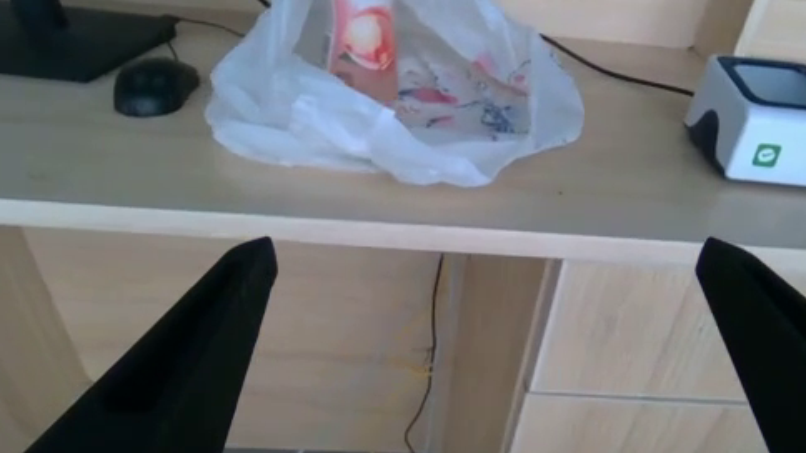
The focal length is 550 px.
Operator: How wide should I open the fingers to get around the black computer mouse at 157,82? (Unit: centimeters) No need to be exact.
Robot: Approx. 7 cm.
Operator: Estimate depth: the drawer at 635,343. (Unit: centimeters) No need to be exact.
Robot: Approx. 42 cm.
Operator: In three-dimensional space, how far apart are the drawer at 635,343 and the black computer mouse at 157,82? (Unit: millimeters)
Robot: Approx. 439 mm.
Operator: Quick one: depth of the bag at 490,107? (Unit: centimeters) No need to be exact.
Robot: Approx. 50 cm.
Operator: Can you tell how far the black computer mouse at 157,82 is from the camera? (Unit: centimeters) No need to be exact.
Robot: Approx. 45 cm.
